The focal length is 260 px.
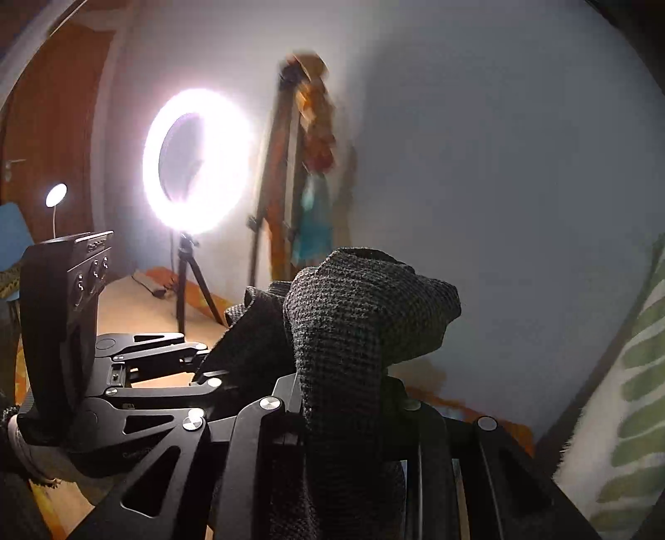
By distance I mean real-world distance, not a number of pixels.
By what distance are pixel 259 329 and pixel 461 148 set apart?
0.30 m

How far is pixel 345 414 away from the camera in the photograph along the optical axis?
7.5 cm

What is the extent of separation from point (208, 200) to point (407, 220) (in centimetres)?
37.9

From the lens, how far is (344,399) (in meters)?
0.08

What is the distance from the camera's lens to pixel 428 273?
334 mm

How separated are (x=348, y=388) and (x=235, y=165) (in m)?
0.47

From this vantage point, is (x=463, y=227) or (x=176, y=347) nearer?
(x=176, y=347)

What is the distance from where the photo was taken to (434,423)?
70 millimetres

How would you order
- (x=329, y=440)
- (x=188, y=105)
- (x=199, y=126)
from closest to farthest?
(x=329, y=440) < (x=188, y=105) < (x=199, y=126)

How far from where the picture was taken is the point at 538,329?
27.1 centimetres

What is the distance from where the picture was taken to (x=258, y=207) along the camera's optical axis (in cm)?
34.5

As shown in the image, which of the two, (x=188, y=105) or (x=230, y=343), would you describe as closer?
(x=230, y=343)

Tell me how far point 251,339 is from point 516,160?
0.33 m

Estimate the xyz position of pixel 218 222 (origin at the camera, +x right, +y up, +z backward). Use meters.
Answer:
(-0.254, 0.143, -0.507)

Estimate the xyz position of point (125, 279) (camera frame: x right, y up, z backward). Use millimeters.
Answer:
(-711, 29, -660)

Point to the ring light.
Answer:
(198,160)

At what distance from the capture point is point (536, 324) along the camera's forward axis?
27.1 centimetres

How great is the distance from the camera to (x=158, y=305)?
552 mm
